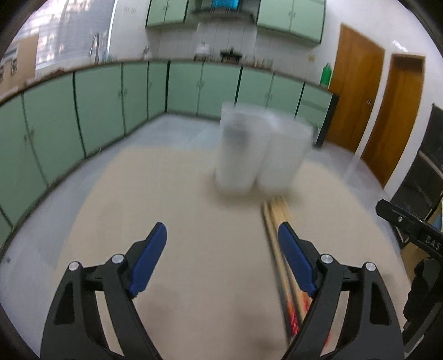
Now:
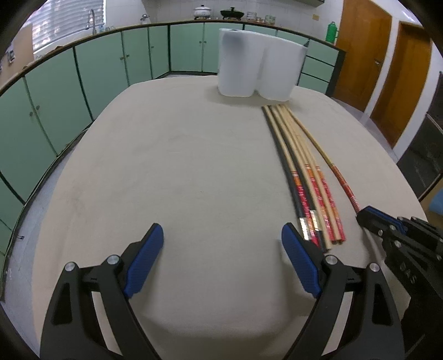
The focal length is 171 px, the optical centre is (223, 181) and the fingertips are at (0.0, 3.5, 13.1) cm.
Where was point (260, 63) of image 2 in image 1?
[262, 156]
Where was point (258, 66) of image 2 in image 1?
[260, 158]
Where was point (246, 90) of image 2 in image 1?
[245, 185]
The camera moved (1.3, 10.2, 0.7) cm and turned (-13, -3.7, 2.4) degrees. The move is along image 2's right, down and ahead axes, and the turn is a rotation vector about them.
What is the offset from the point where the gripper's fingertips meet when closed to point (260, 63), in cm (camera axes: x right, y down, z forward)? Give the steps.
Match in image 1: (262, 156)
Lens distortion: too large to triangulate
Depth ~ 22.7 cm
Right of the camera ~ 6.1 cm
Down from the camera ~ -19.5 cm
Offset = (right, down, depth) - fingertips = (6.1, -19.5, 22.7) - (0.0, 3.5, 13.1) = (6.1, -23.0, 9.6) cm
If I closed now, would that point be between the fingertips? no
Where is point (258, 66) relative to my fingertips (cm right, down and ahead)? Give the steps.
Match in image 1: (260, 158)
Lens distortion: too large to triangulate
Depth ~ 23.0 cm
Right of the camera ~ 5.7 cm
Down from the camera ~ -19.1 cm
Offset = (right, down, depth) - fingertips = (5.7, -19.1, 23.0) - (0.0, 3.5, 13.1) = (5.7, -22.6, 9.9) cm
If I closed now, would that point be between the fingertips? no
